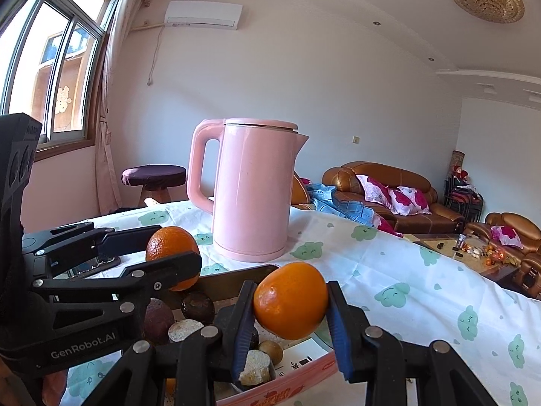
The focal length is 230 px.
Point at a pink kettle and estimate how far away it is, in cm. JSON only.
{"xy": [249, 208], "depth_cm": 35.4}
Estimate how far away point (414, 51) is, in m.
2.361
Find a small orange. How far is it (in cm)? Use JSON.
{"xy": [291, 298], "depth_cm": 9.5}
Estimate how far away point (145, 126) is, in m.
1.843
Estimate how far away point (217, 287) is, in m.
0.252
